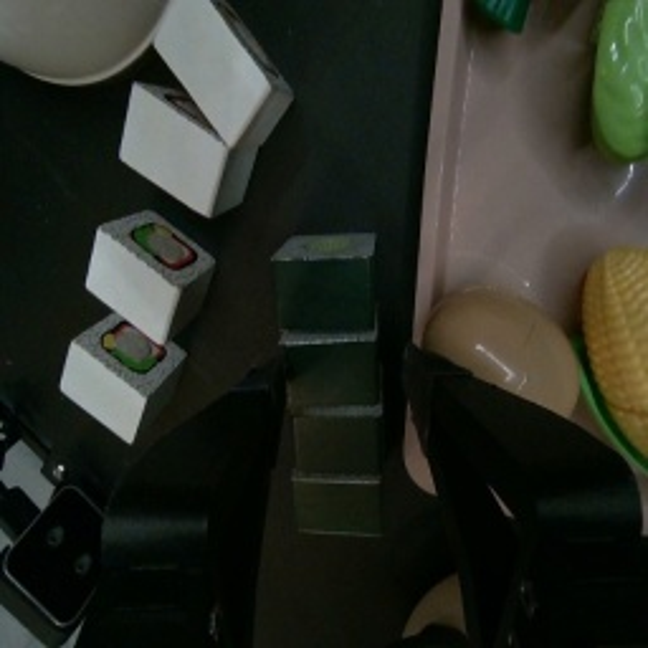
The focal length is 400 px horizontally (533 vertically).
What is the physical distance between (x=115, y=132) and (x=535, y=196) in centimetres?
18.3

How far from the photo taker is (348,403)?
15.1cm

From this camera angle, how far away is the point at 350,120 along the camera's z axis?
0.161 m

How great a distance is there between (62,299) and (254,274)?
10.9 centimetres

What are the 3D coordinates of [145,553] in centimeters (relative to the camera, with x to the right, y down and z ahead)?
(-3.2, 3.0, 7.0)

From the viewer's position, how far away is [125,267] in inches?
6.27

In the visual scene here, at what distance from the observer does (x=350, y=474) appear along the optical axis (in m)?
0.158

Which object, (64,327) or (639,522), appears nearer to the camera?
(639,522)

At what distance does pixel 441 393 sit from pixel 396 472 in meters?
0.094

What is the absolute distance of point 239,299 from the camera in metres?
0.188

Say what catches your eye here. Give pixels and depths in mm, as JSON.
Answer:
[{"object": "pink tray", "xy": [507, 229], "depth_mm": 156}]

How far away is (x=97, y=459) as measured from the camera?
8.96 inches

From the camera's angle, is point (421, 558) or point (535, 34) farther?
point (421, 558)

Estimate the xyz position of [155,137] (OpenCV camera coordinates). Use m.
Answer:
(-0.061, -0.051, 0.143)

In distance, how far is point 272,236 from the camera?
178 millimetres

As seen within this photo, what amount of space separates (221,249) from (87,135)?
0.247ft

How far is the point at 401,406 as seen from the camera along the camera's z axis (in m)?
0.186

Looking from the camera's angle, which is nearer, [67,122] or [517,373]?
[517,373]
